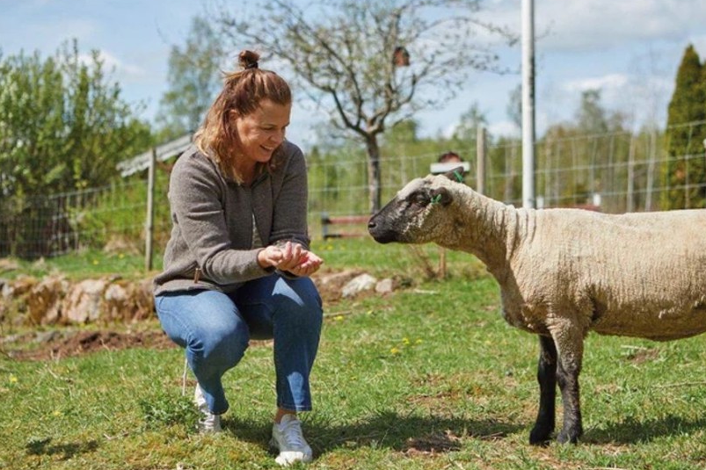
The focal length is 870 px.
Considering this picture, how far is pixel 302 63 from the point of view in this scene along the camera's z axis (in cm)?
2024

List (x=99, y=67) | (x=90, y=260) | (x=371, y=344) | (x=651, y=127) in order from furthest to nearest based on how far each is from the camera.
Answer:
1. (x=651, y=127)
2. (x=99, y=67)
3. (x=90, y=260)
4. (x=371, y=344)

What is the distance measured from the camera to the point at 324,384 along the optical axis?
6.10m

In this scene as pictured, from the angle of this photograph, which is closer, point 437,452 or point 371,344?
point 437,452

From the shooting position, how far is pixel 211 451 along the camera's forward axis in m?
4.45

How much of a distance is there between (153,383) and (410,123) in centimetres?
2061

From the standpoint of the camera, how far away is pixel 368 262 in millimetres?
12023

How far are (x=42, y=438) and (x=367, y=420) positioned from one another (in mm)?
1814

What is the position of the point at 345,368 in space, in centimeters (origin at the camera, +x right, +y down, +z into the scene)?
(-6, 101, 658)

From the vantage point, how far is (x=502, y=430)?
4.87 metres

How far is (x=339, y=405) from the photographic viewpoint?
18.0ft

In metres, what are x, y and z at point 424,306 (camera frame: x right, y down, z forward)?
(0.74, 0.74, 9.10)

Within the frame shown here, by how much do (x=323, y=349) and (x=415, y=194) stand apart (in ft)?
9.52

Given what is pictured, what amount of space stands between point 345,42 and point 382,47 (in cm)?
91

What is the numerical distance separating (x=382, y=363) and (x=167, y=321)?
2.43 meters

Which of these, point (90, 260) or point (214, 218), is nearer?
point (214, 218)

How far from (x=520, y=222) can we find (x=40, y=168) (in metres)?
20.8

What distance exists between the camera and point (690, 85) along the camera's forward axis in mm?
24034

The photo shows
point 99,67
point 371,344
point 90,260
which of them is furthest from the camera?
point 99,67

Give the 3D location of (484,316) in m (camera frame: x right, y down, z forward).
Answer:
(1.25, 0.78, 8.29)

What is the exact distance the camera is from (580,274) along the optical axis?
4.58 m

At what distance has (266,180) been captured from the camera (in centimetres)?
475
